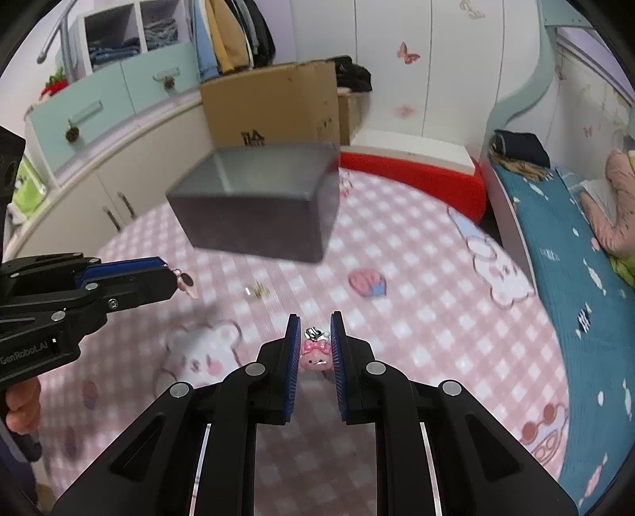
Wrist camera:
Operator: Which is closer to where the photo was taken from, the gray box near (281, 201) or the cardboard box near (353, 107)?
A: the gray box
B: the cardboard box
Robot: A
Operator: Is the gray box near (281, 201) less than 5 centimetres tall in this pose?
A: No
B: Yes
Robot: A
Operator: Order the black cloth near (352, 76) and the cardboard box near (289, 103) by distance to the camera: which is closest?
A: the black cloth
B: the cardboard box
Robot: B
